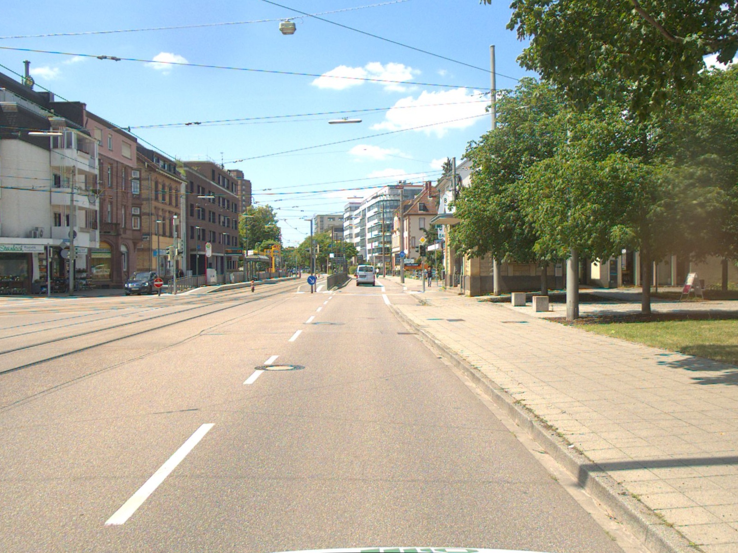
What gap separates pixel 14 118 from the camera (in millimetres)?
50826

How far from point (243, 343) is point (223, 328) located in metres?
4.41

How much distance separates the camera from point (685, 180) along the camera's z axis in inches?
761

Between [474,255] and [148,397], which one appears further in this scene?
[474,255]

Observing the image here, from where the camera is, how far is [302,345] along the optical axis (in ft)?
50.6

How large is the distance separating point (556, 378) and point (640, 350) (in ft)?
11.7

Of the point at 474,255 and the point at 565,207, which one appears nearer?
the point at 565,207

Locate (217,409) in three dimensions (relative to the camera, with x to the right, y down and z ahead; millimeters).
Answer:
(-1666, 1400, 8216)

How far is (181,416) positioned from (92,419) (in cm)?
95

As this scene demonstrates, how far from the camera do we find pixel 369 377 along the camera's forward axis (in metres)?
10.9

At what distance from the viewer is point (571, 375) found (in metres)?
9.82

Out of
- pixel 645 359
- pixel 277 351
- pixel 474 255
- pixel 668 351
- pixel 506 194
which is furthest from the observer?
pixel 474 255

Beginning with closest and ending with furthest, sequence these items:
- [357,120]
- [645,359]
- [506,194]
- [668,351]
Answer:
[645,359]
[668,351]
[506,194]
[357,120]

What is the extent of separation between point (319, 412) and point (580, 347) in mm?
6689

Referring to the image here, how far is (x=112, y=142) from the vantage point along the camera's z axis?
69.9 metres

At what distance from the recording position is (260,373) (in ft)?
36.6

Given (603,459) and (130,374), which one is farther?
(130,374)

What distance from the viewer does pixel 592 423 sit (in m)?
6.93

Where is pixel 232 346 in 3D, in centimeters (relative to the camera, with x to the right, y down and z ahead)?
(-289, 141, 1585)

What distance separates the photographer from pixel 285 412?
26.7 ft

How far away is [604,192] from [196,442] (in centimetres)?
1559

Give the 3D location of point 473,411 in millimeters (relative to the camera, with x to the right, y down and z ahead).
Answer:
(1169, 1446, 8338)

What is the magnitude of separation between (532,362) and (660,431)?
511cm
